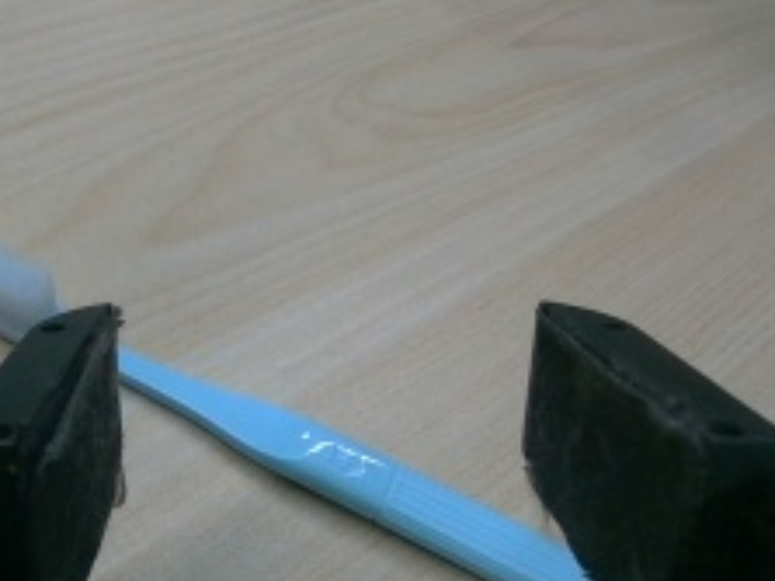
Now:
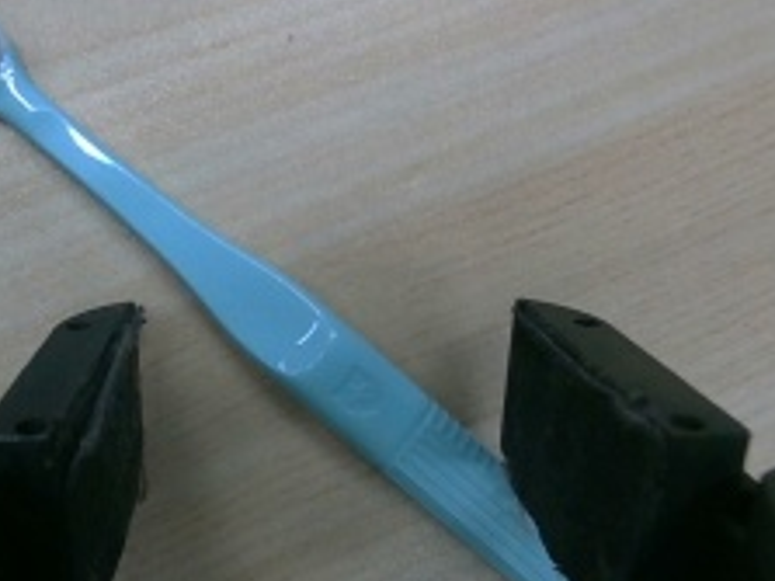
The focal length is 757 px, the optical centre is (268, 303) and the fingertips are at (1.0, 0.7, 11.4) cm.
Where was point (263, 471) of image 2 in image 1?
[288, 561]
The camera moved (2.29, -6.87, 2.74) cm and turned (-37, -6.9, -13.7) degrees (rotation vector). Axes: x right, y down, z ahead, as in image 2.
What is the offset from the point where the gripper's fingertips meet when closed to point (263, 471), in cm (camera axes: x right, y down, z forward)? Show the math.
Same point in image 1: (288, 561)
Lens distortion: small
Without the rotation = (288, 561) rotated by (37, 6.9, 13.7) degrees = (380, 68)
Disparity in y = 68 - 471 = -403 px
Pixels from centre = 68 - 303 = -235 px
Depth = (focal length * move down - pixels from centre * move ahead) / disparity = (757 * (-6.87) - (-235) * 2.74) / (-403) = (-5200.59 - (-643.9)) / (-403) = -4556.69 / (-403) = 11.3 cm
Right of the camera = (x - centre x) * depth / focal length = (263 - 268) * 11.3 / 757 = -0.1 cm
Down from the camera = (y - centre y) * depth / focal length = (471 - 303) * 11.3 / 757 = 2.5 cm
From the fingertips = (right, down, depth) - fingertips = (-0.1, 2.5, 11.3) - (1.0, 0.7, 11.4) = (-1.1, 1.8, -0.1) cm
Between the fingers? maybe
